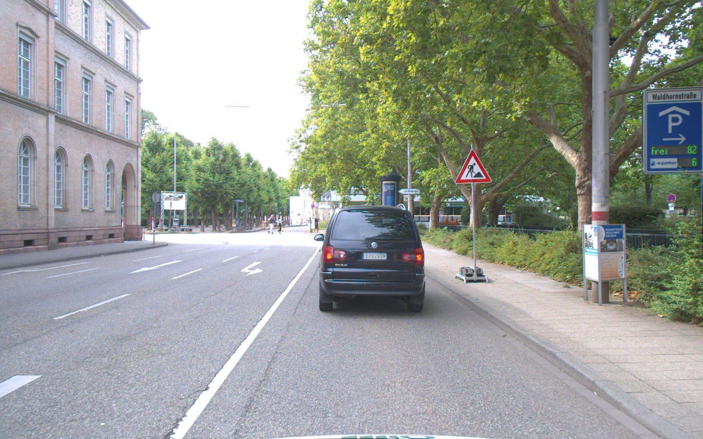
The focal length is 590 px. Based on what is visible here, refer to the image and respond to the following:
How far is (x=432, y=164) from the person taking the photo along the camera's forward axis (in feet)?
129

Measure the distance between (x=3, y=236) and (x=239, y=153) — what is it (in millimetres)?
49187

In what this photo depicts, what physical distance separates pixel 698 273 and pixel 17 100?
24248 mm

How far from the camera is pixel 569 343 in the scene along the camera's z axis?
689 centimetres

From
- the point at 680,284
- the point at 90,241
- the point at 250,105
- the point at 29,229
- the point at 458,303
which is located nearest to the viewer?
the point at 680,284

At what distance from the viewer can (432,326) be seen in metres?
8.52

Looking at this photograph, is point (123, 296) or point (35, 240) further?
point (35, 240)

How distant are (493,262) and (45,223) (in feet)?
63.3

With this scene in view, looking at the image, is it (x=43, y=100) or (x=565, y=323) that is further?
(x=43, y=100)

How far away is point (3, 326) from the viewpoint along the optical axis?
791cm

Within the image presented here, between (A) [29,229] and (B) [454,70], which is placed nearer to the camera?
(B) [454,70]

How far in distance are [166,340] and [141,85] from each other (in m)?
35.2

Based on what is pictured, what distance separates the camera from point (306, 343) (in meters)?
7.24

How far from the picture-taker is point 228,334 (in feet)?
25.0

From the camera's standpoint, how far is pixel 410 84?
22712 mm

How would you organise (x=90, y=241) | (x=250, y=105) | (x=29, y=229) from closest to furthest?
1. (x=29, y=229)
2. (x=90, y=241)
3. (x=250, y=105)

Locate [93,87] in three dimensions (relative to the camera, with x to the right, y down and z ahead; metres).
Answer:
(-14.17, -6.56, 31.75)

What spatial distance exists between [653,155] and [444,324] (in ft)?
18.9

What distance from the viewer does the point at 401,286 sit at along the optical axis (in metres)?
8.85

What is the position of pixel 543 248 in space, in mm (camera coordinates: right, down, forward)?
(4555, 753, 14428)

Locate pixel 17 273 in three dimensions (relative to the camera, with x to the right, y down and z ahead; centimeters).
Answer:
(-936, 152, 1629)

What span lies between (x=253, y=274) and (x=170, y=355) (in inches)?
374

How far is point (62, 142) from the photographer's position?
28.2m
